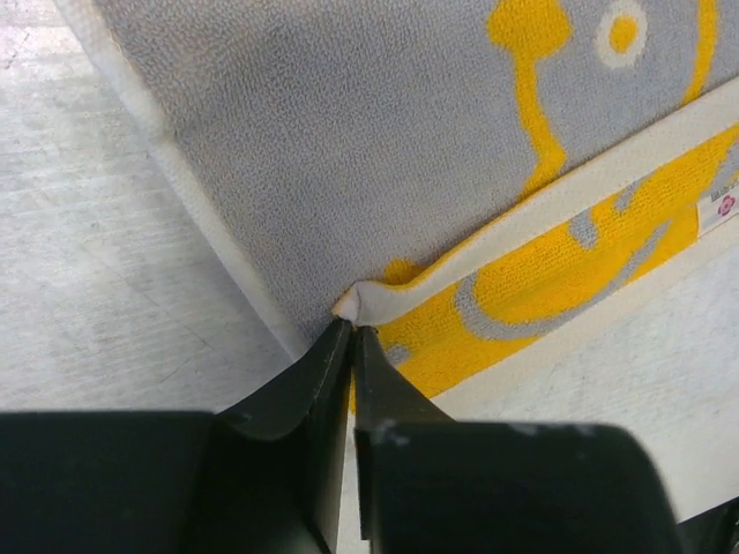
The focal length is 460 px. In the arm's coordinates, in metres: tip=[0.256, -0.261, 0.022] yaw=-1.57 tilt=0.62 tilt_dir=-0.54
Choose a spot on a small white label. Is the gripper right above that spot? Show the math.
Small white label: pixel (717, 208)
Where the gripper would land: (341, 319)
Gap right in the image ≈ 0.166 m
Gap up in the image ≈ 0.031 m
Image right, in the arm's axes = (cos(yaw), sin(yaw)) = (cos(-1.57), sin(-1.57)) = (0.001, -1.000)
Image up, in the arm's axes = (-sin(yaw), cos(yaw)) = (1.000, 0.001)
Move = gap right × image right + gap up × image up = 0.166 × (0.001, -1.000) + 0.031 × (1.000, 0.001) = (0.031, -0.166) m
Goal = tip + move = (0.256, -0.261) + (0.031, -0.166) = (0.287, -0.427) m
Distance to move = √(0.031² + (-0.166)²) = 0.169 m
Lined up (within 0.02 m)? 0.169 ≥ 0.02, so no
